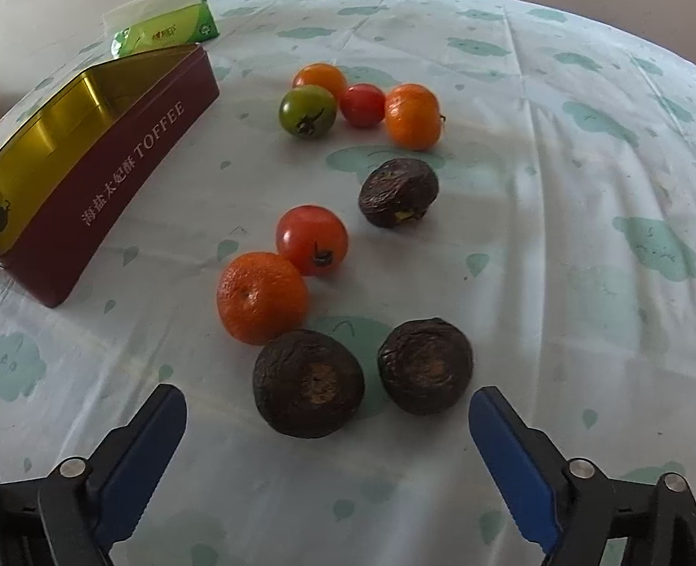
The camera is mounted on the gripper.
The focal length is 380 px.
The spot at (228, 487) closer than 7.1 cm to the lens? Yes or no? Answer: No
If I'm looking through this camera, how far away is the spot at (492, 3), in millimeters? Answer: 406
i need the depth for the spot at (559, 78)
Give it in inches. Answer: 10.8
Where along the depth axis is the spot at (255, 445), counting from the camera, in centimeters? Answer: 13.4
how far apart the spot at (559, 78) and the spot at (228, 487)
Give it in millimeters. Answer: 391
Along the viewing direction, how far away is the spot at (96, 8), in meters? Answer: 0.800
